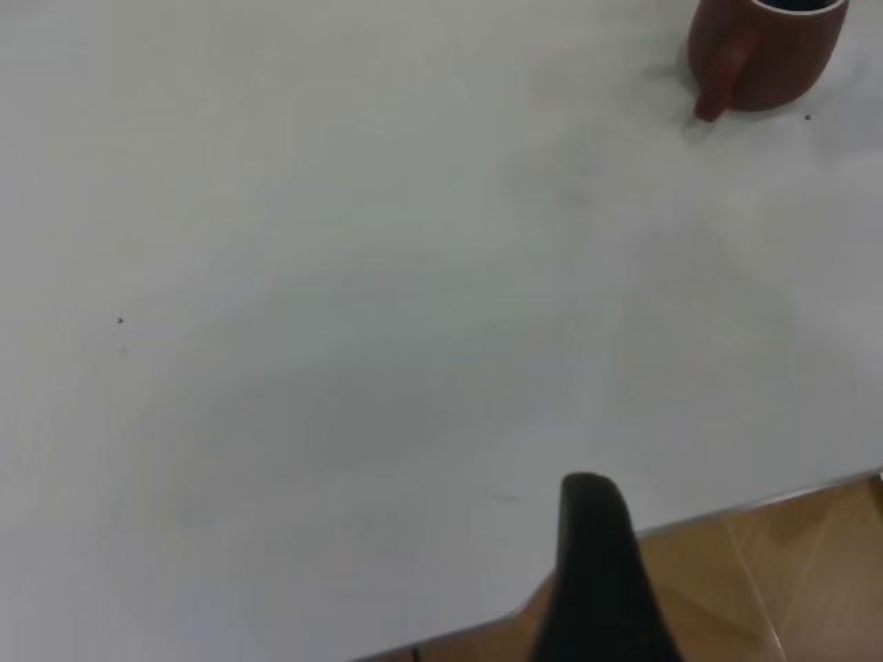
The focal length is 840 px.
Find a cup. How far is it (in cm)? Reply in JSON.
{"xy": [766, 62], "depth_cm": 54.3}
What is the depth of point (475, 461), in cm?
49.4
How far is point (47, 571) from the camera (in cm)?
47.1
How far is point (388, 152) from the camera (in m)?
0.592
